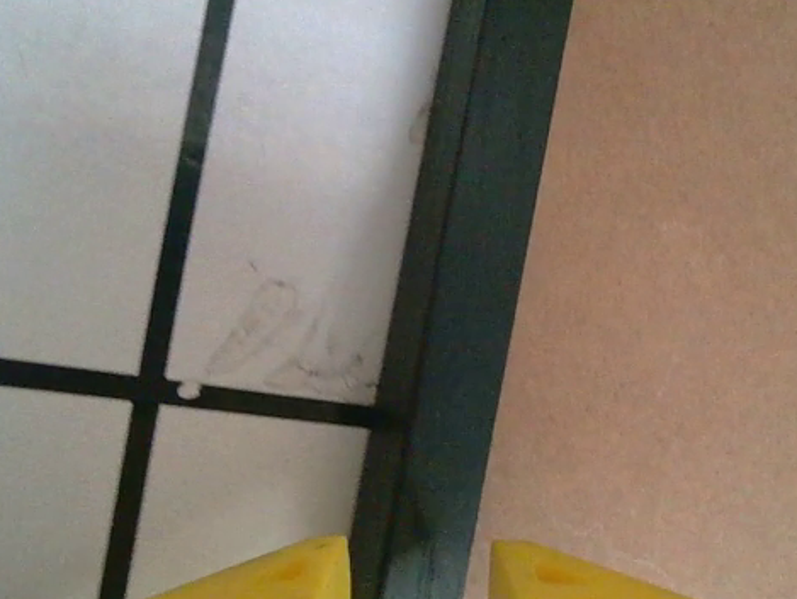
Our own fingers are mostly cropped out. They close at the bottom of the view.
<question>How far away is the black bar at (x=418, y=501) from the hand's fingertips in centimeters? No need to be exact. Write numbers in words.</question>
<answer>One centimetre</answer>
